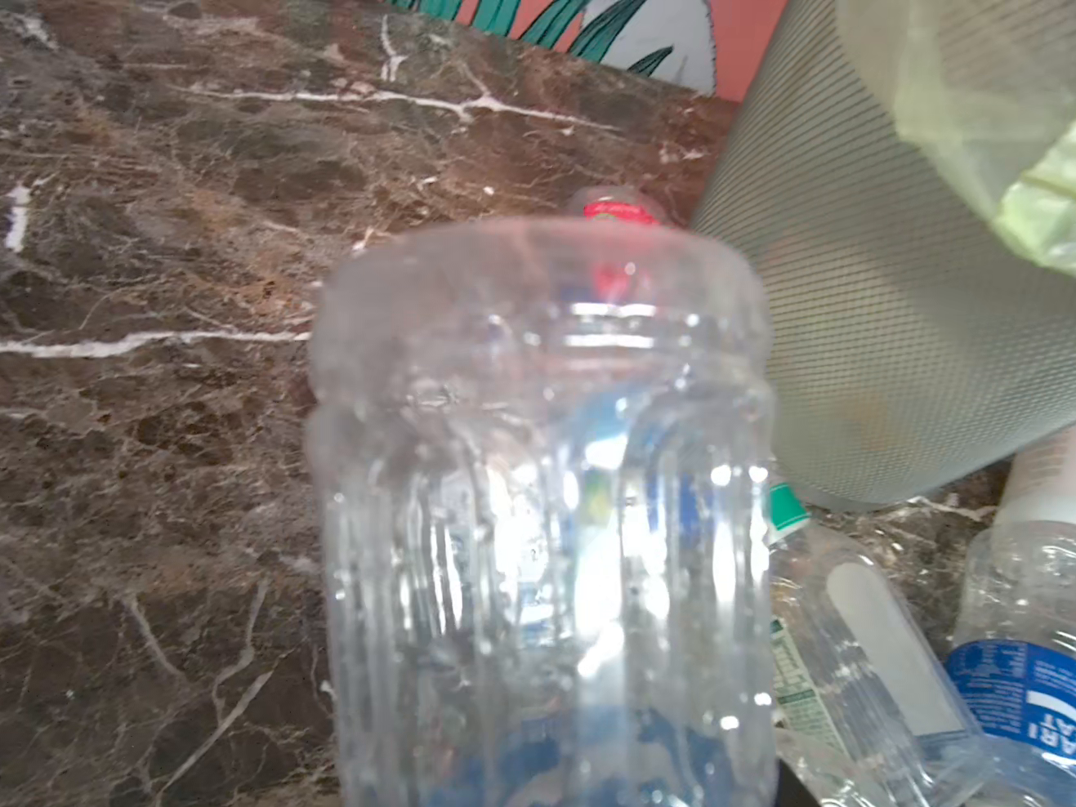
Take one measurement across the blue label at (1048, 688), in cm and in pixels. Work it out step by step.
Real span ≈ 4.5 cm
Edges: (1021, 743), (1066, 655)
Span in pixels = sqrt((1066 - 1021)^2 + (743 - 655)^2) = 99 px
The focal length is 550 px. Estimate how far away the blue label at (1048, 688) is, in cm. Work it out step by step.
Depth = focal length * real span / span in pixels = 550 * 4.5 / 99 = 25.0 cm
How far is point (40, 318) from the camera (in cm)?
24.3
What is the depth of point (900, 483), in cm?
29.1
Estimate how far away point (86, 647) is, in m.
0.20
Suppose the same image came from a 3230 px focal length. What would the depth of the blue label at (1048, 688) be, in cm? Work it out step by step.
Depth = focal length * real span / span in pixels = 3230 * 4.5 / 99 = 146.8 cm
